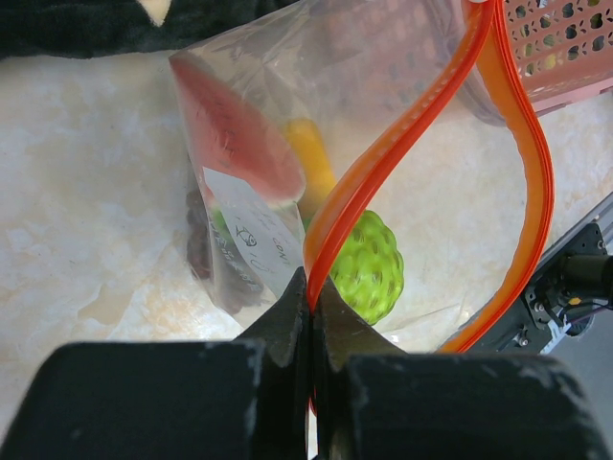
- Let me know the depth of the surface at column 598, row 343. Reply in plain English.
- From where the picture was taken, the surface at column 598, row 343 is about 60.0 cm away.
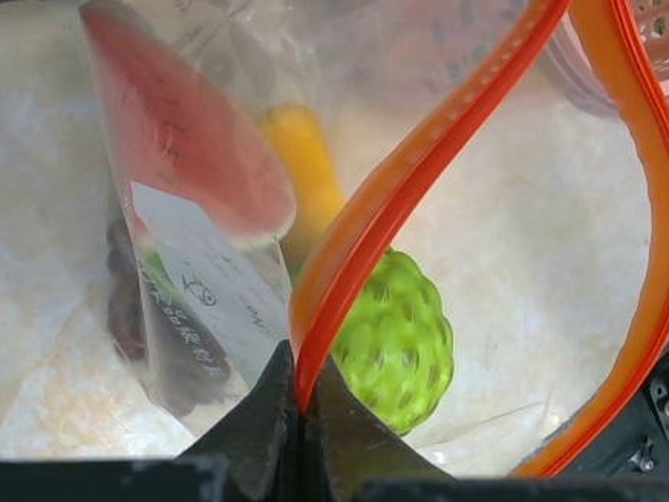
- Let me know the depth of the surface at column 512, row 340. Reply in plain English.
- From where the picture was taken, the surface at column 512, row 340 is about 45.6 cm away.
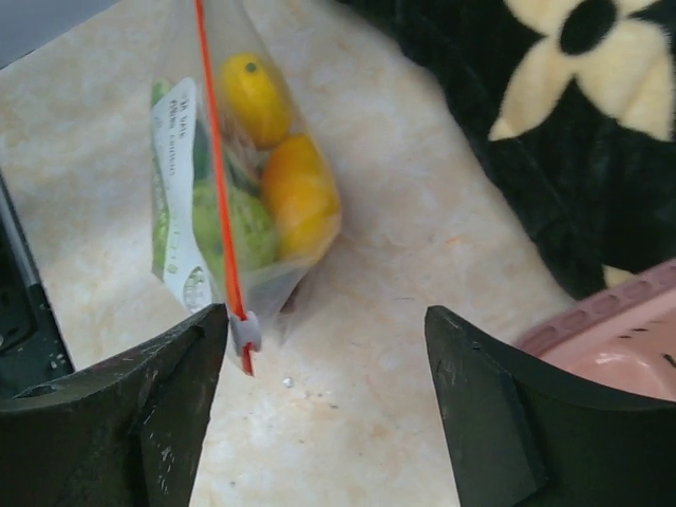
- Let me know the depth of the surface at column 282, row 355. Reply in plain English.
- From where the picture was taken, the surface at column 282, row 355 is about 35.6 cm away.
